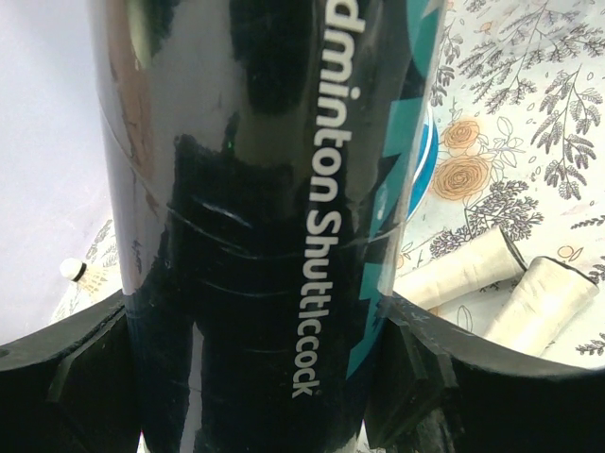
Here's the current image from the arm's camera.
range delta the point at (535, 53) minus the point at (192, 428) - 9.6 in
the point at (386, 377) depth value - 4.0 in
which nearer the point at (82, 330) or the point at (540, 27) - The point at (82, 330)
the point at (129, 387) range from camera - 4.2 in
the point at (430, 401) depth from viewpoint - 3.3 in
3D distance between the point at (540, 27) and the point at (386, 377) - 13.7 in
